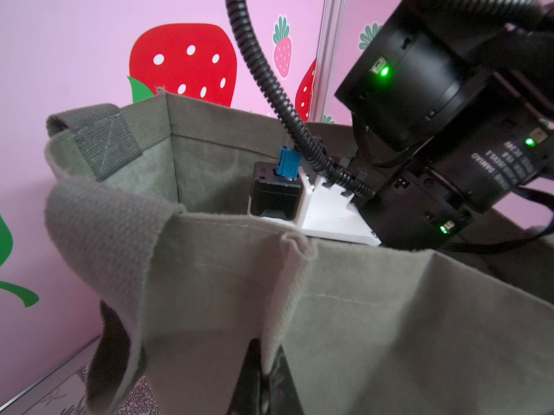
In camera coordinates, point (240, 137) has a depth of 216 millimetres.
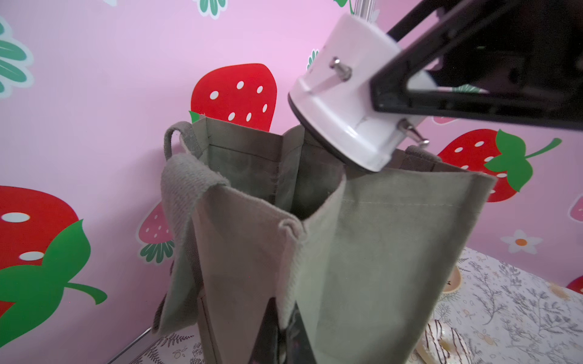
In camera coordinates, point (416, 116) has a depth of 106 millimetres.
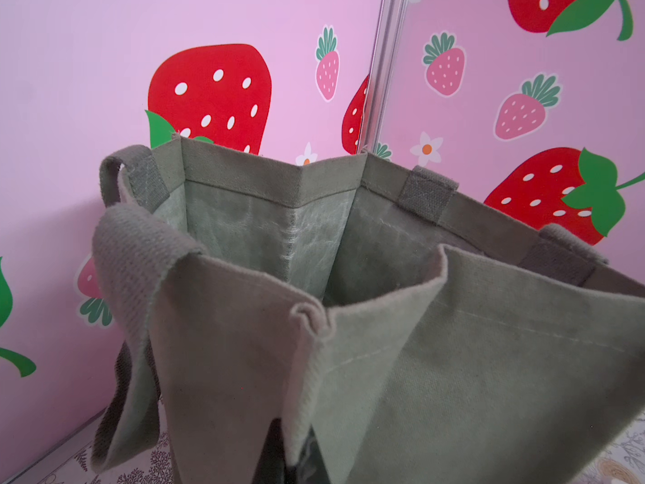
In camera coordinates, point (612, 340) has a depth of 117 millimetres.
